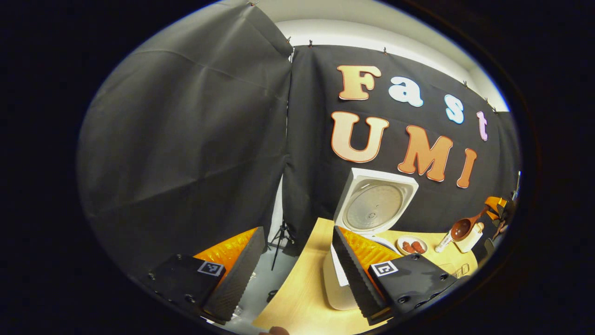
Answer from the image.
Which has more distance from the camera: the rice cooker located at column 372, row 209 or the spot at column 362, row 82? The spot at column 362, row 82.
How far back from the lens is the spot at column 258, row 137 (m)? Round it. 0.68m.
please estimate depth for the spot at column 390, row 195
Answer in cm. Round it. 37cm.
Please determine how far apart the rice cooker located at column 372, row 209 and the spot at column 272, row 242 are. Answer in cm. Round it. 122cm.
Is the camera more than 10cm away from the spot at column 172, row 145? Yes.
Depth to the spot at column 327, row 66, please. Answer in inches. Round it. 30in.
